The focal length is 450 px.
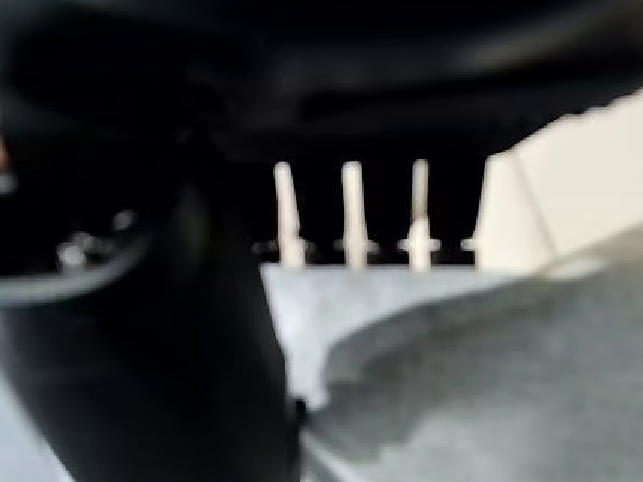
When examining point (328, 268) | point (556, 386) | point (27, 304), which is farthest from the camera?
point (328, 268)

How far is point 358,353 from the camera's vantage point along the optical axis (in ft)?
0.33

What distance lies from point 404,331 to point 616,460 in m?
0.05

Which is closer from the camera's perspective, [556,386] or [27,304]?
[27,304]

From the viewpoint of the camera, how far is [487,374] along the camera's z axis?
0.09 m

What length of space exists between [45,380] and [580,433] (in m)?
0.09

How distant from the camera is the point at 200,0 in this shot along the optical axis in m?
0.05

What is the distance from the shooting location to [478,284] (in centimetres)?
9.7

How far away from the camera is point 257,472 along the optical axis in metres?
0.07

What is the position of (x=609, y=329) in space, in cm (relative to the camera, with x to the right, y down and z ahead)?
(5.9, 1.8, 8.7)

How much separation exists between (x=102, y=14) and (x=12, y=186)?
0.02m

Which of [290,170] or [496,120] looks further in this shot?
[290,170]

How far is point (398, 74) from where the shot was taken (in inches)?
2.21

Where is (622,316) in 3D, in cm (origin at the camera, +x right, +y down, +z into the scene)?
(6.2, 1.6, 8.7)

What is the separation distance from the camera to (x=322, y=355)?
105 millimetres

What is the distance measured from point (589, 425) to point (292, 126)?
78mm

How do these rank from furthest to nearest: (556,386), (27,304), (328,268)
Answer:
(328,268), (556,386), (27,304)

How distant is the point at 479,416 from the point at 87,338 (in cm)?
7.0

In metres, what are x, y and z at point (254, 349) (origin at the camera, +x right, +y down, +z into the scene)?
(-0.009, 0.015, 0.064)

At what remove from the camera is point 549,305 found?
9.1 cm

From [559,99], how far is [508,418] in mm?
60

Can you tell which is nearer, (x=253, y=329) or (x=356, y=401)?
(x=253, y=329)

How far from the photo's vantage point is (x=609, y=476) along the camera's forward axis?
7.9 cm
